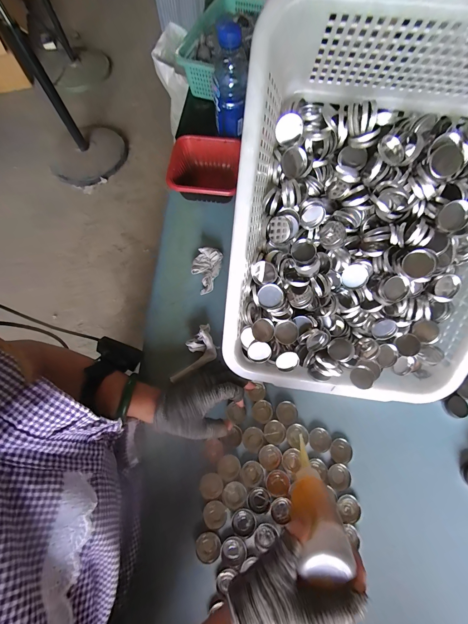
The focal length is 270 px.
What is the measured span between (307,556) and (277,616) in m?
0.05

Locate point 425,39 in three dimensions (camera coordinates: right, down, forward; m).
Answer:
(0.183, -0.260, 0.258)

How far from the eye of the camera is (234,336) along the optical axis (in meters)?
0.39

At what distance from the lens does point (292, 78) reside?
32.8cm

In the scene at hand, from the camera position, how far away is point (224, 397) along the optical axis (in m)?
0.38

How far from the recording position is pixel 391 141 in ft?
1.03

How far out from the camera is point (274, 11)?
0.23 m

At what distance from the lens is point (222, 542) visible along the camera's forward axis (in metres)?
0.37

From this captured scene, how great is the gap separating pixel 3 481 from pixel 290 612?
26.4cm

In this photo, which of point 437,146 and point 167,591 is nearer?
point 437,146

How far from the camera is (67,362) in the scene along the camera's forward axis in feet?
1.25

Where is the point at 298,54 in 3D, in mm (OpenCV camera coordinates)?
(70, -283, 296)

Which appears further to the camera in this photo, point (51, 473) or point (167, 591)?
point (167, 591)

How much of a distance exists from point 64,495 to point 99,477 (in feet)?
0.12

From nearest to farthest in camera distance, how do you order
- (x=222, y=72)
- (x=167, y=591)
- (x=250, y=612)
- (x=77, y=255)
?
(x=250, y=612), (x=167, y=591), (x=222, y=72), (x=77, y=255)

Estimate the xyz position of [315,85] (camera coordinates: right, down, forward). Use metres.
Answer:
(0.102, -0.285, 0.341)

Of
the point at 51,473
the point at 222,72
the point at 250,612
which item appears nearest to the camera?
the point at 51,473

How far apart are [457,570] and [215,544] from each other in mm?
341

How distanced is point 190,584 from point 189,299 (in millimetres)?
411

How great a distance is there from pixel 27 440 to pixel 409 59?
50.3 centimetres

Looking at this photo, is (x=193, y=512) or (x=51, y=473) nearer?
(x=51, y=473)

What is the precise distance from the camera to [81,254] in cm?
135.9

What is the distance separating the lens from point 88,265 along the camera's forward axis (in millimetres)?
1284
